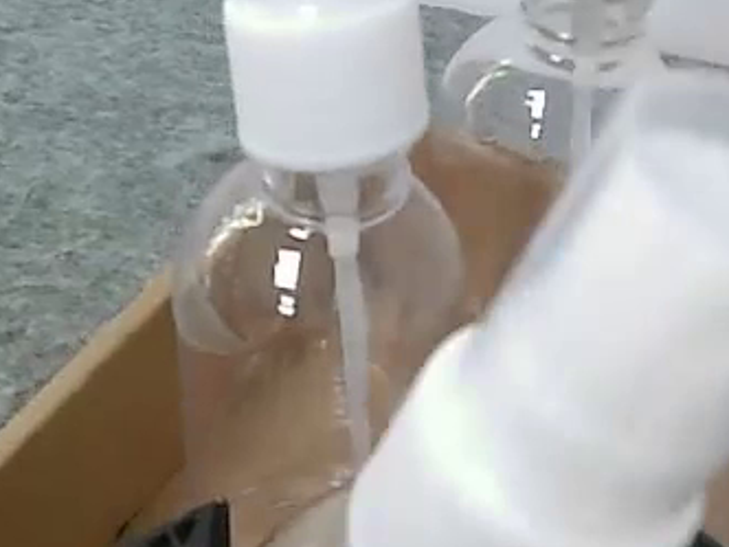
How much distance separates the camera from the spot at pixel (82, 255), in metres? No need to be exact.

0.27 metres

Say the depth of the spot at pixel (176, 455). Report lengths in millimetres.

208 millimetres

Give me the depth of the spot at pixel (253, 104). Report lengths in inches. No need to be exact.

5 inches

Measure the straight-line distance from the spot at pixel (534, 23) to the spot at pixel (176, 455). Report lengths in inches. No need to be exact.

4 inches

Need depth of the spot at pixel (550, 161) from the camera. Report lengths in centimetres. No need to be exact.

17 centimetres

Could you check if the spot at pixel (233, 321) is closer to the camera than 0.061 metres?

no

